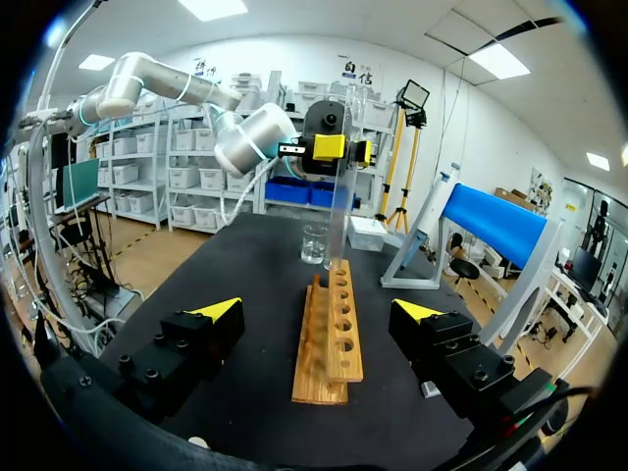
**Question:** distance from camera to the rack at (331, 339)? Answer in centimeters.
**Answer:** 20.5 centimeters

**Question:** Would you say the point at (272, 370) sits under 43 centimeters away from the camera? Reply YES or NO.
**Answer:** YES

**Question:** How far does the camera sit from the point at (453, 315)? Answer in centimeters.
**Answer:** 7.1 centimeters

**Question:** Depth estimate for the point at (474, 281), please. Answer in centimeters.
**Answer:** 197.5 centimeters

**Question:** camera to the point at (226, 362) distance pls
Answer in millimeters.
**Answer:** 225 millimeters

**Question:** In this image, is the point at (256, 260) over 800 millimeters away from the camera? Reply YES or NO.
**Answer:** NO

